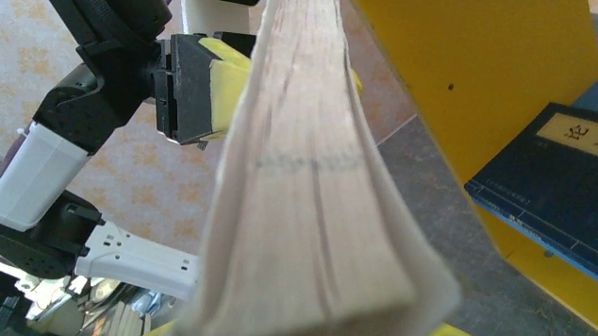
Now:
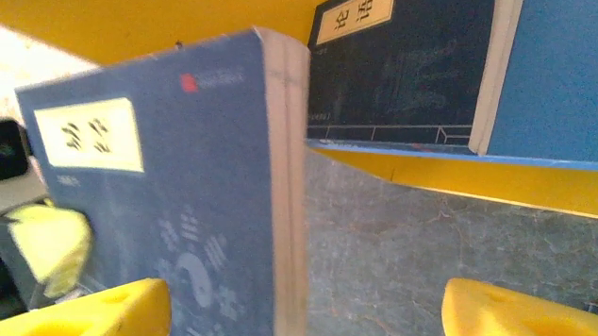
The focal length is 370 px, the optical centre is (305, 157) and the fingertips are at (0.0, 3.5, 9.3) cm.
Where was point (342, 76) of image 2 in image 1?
[559, 181]
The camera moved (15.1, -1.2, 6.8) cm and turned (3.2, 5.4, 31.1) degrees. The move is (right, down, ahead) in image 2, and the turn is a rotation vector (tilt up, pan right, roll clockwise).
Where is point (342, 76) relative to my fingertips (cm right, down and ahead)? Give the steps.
Same point in image 1: (559, 181)
Lens distortion: small
Corrected for the turn = (559, 181) rotated by (-3.2, -5.4, -31.1) degrees = (494, 81)
Parallax in x = 494 - 342 = 152 px
Pixels from centre = 494 - 305 = 189 px
Depth = (focal length * move right - pixels from centre * move ahead) / parallax = (370 * 15.1 - 189 * 6.8) / 152 = (5587 - 1285.2) / 152 = 4301.8 / 152 = 28.3 cm
Right of the camera = (x - centre x) * depth / focal length = (342 - 305) * 28.3 / 370 = 2.8 cm
Down from the camera = (y - centre y) * depth / focal length = (76 - 157) * 28.3 / 370 = -6.2 cm
From the fingertips = (right, down, depth) - fingertips = (2.8, -6.2, 28.3) - (0.0, 3.5, 9.3) = (2.8, -9.7, 19.0) cm
Would the fingertips close on that exact spot? no
